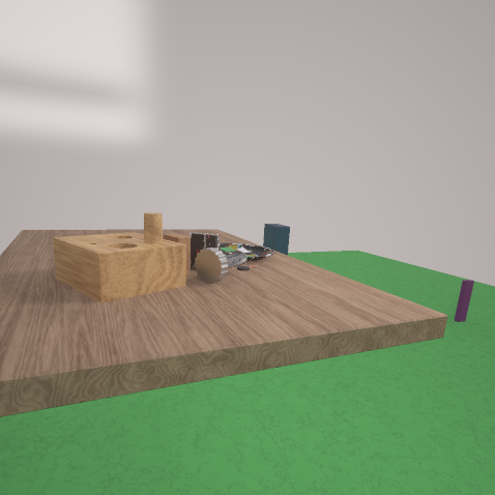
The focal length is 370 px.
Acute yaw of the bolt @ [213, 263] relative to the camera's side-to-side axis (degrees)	56
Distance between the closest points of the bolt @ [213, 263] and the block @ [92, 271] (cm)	2.8
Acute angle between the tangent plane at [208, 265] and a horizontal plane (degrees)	90
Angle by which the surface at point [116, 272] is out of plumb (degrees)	0
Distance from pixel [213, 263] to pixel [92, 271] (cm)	15.3
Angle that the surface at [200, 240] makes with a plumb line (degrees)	1
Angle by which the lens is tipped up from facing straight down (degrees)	80
